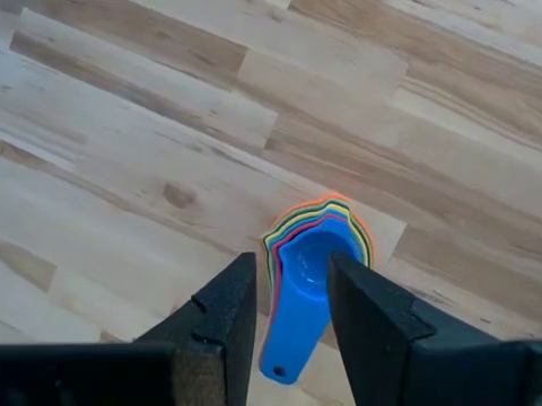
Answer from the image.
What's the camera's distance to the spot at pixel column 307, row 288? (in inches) 10.6 inches
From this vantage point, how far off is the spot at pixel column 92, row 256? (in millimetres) 362 millimetres
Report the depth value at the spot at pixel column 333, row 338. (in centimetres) 34.2 centimetres
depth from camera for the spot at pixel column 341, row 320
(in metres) 0.095 metres
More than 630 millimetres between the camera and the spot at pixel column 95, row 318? no
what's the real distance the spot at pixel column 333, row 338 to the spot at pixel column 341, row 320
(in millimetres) 268 millimetres
